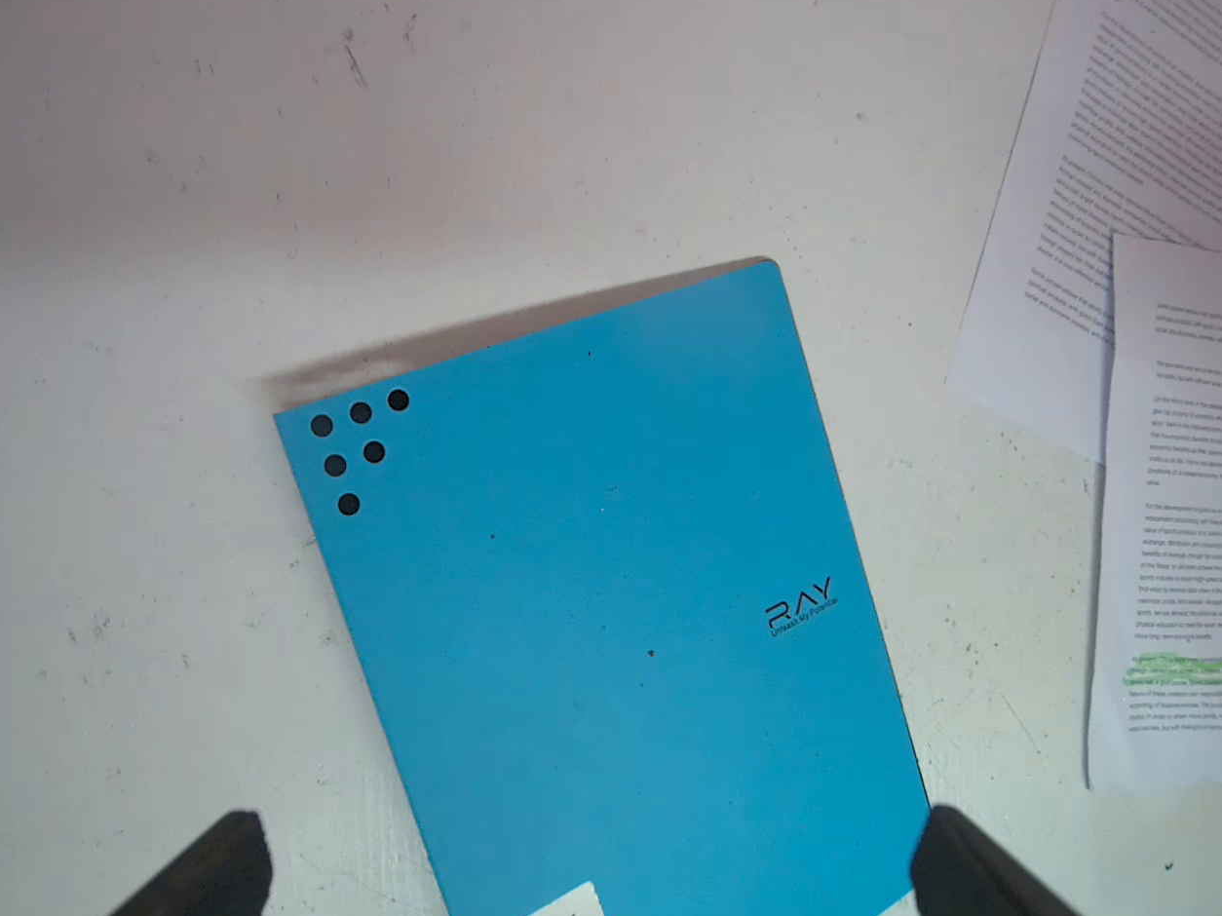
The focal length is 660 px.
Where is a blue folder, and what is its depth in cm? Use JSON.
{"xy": [576, 507], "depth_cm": 27.9}
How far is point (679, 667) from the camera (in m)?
0.294
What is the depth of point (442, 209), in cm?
27.9
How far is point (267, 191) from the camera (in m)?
0.261
